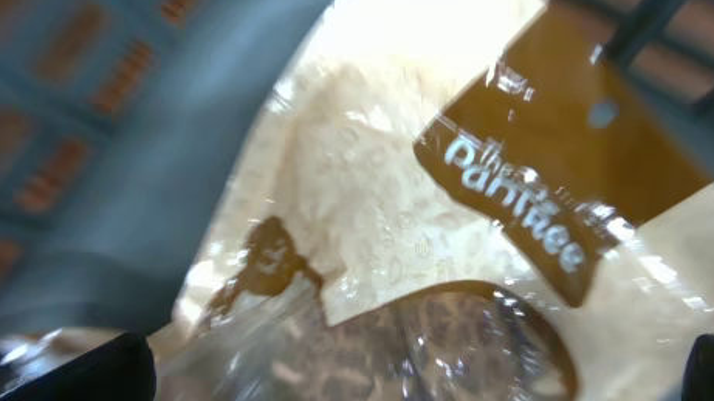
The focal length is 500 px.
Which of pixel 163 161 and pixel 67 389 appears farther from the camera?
pixel 163 161

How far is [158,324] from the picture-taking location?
18.5 cm

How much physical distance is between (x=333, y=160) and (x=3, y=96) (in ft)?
0.308

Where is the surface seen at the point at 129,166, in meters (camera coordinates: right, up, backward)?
(-0.079, 0.012, -0.185)

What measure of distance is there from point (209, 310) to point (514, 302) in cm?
10.3

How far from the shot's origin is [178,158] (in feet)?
0.621

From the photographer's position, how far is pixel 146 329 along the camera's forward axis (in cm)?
18.4

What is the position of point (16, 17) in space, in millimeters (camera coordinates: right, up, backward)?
(-83, 45, -131)

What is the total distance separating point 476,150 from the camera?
17.2cm

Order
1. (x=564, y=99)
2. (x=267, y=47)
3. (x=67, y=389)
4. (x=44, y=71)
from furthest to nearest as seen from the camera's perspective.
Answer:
(x=267, y=47) > (x=564, y=99) > (x=44, y=71) > (x=67, y=389)

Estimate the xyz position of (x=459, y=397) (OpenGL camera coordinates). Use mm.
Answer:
(33, -63, -160)

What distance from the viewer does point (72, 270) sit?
7.30 inches

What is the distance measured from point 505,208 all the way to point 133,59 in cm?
13.1

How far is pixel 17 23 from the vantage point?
13.2 cm

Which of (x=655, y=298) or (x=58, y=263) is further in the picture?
(x=58, y=263)

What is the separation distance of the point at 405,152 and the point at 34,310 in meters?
0.136

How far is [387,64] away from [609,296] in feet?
0.366

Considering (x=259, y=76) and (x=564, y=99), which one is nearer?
(x=564, y=99)

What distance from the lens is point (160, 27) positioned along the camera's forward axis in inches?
6.56

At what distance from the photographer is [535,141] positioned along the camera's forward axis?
0.557ft

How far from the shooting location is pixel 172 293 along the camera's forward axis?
7.38 inches

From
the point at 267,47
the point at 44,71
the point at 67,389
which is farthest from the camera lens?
the point at 267,47
